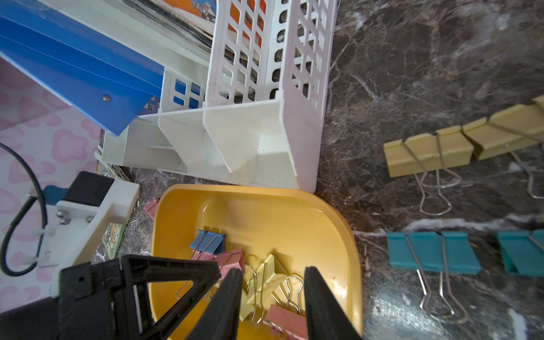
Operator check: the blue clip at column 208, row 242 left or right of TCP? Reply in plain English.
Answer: Left, judging by the image.
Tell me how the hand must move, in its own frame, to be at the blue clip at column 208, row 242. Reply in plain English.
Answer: It's 8.5 cm to the left, 11.0 cm down and 12.8 cm forward.
